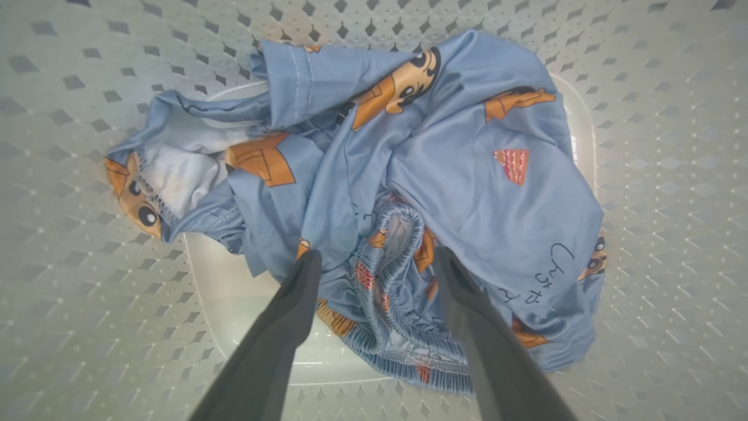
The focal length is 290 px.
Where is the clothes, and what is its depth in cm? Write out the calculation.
Location: (467, 181)
Edge pixels: (141, 228), (599, 205)
Span in pixels = √((599 - 141)² + (228 - 205)²) = 459 px
Real span ≈ 22.2 cm
Distance from the camera = focal length · real span / span in pixels = 290 · 22.2 / 459 = 14.0 cm
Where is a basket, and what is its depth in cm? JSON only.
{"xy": [75, 234], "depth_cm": 9.7}
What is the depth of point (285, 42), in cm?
11.4
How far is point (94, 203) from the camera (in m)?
0.10
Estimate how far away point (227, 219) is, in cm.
13.4
